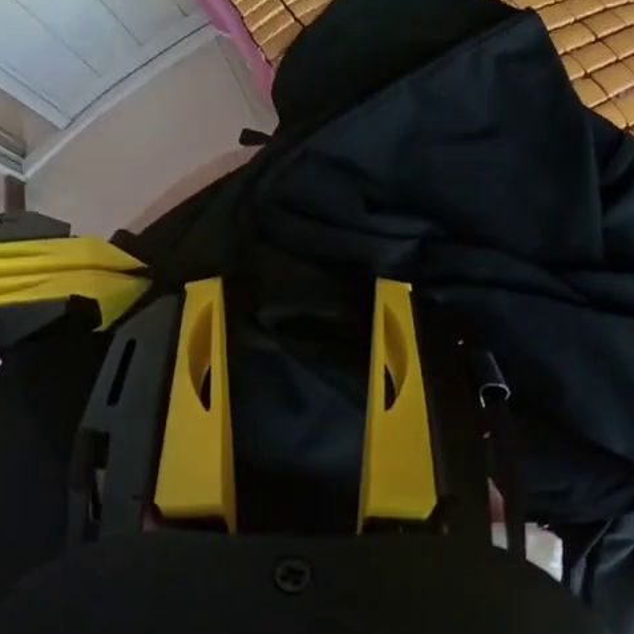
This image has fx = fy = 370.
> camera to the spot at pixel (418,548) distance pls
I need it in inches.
2.0
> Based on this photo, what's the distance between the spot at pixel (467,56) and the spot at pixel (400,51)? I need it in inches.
1.9
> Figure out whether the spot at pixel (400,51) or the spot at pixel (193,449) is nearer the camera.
spot at pixel (193,449)
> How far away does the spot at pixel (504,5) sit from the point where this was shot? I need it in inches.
6.7
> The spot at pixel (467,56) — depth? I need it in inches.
5.9
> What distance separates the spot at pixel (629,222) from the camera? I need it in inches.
5.3
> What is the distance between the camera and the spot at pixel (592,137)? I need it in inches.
5.4
